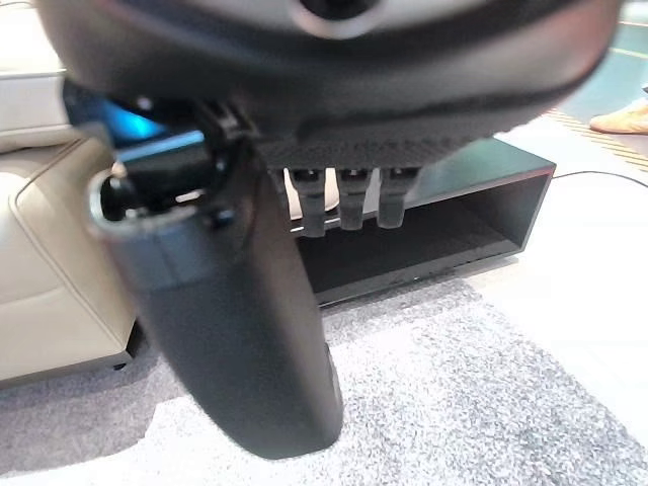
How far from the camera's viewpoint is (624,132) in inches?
41.92

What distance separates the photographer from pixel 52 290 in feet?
1.309

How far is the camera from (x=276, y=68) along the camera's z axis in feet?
0.151

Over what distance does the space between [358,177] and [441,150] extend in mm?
50

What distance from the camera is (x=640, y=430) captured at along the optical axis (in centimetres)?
37.7

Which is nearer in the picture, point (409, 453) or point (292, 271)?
point (292, 271)

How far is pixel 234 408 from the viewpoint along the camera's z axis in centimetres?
7.3

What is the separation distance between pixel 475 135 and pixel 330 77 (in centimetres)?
3.3

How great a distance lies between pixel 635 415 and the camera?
0.393 metres

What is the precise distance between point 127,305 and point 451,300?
569 mm

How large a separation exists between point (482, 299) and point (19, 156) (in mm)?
740

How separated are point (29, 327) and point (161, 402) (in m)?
0.215

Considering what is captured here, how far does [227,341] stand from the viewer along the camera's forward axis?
0.063m

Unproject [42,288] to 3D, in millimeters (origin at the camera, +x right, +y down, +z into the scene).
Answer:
(-368, 45, 393)

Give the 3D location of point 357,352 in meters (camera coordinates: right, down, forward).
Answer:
(0.057, 0.169, 0.517)

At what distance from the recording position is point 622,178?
0.880 metres

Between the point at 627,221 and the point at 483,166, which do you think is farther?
the point at 627,221

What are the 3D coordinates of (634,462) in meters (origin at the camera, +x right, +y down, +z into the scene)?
(0.370, 0.249, 0.350)

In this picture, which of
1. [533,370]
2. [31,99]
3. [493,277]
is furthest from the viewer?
[493,277]

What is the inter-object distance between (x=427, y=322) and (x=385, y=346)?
3.76 inches

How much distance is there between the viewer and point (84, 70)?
0.048m

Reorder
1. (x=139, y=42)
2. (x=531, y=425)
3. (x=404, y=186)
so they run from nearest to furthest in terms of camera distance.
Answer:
(x=139, y=42), (x=404, y=186), (x=531, y=425)

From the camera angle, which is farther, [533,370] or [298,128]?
[533,370]
